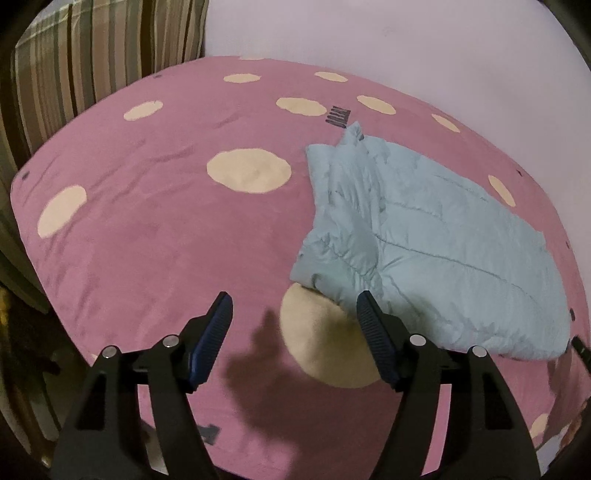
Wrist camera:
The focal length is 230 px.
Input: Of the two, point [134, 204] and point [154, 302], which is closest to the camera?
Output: point [154, 302]
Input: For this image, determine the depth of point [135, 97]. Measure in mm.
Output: 436
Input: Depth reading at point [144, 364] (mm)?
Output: 63
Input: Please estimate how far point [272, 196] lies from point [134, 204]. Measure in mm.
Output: 159
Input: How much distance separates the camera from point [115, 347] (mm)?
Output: 62
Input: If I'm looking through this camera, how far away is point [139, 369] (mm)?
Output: 60
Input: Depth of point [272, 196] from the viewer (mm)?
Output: 242
